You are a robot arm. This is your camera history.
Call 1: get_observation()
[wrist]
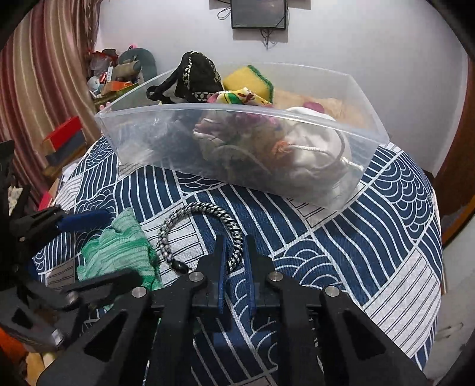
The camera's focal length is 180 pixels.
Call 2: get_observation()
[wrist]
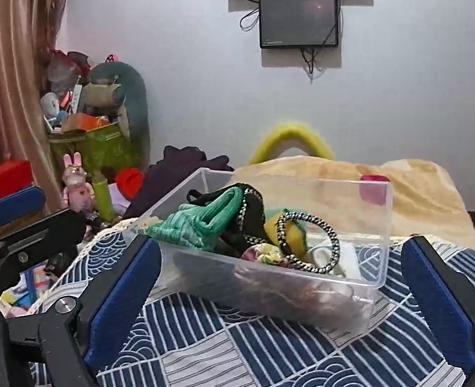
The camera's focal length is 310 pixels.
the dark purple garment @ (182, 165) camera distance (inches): 39
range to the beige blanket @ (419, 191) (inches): 29
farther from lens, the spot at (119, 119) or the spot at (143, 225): spot at (119, 119)
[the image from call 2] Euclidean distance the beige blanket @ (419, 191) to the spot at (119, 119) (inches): 63
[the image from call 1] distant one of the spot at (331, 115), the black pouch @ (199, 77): spot at (331, 115)
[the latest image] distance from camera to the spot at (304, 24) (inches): 52
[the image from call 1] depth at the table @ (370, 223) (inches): 4
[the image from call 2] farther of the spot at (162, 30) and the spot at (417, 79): spot at (162, 30)
